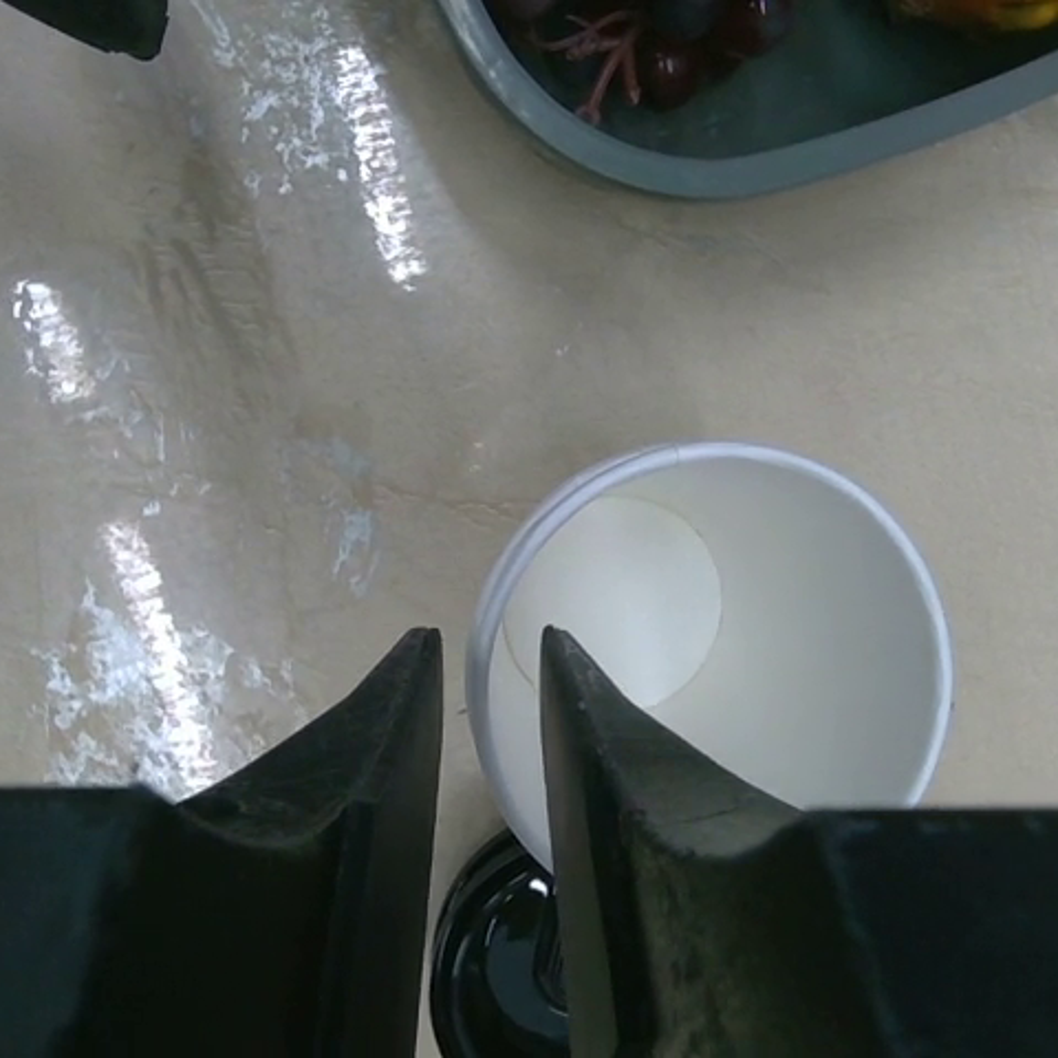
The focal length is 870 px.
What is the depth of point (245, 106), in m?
0.236
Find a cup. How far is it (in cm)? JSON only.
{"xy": [741, 589], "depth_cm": 21.7}
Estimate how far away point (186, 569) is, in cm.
24.7
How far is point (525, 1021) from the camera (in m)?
0.250
